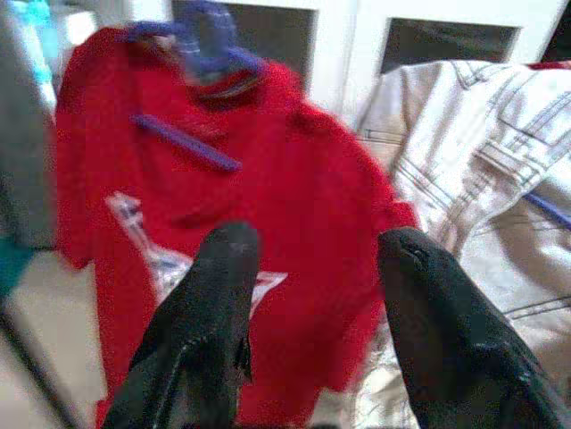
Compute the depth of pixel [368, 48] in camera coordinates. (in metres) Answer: 0.626 metres.
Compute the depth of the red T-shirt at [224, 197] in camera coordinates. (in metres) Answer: 0.280 metres.
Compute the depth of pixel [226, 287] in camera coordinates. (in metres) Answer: 0.069 metres.
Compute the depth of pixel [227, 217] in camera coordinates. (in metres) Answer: 0.288 metres.
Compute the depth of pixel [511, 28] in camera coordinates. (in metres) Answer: 0.630 metres.
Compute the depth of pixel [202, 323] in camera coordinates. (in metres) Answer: 0.062 metres.
